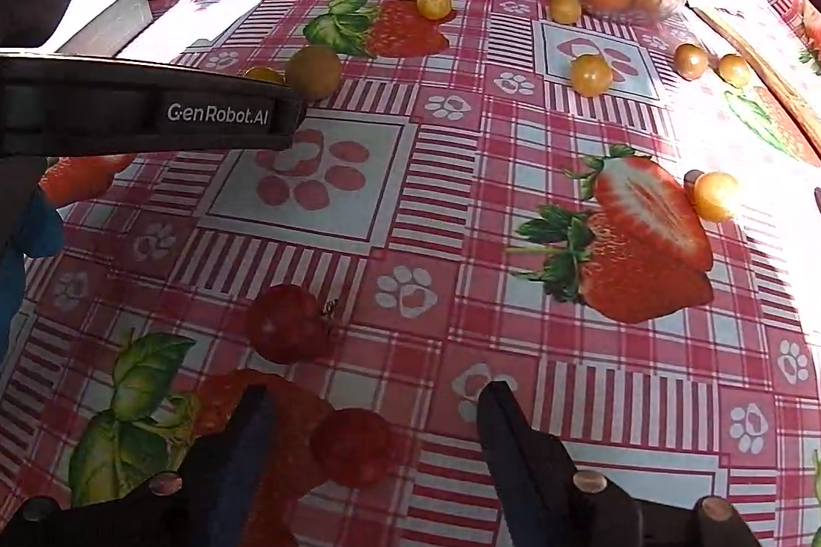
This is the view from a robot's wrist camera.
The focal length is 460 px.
- First claim: the red cherry tomato at <351, 444> is closer to the camera than the pale round fruit at <313, 69>. Second claim: the pale round fruit at <313, 69> is closer to the camera than the red cherry tomato at <351, 444>. Which should be accepted, the second claim or the first claim?
- The first claim
- If pixel size alone were used to judge real size, would that method overestimate or underestimate the red cherry tomato at <351, 444> relative to the pale round fruit at <313, 69>?
- Overestimate
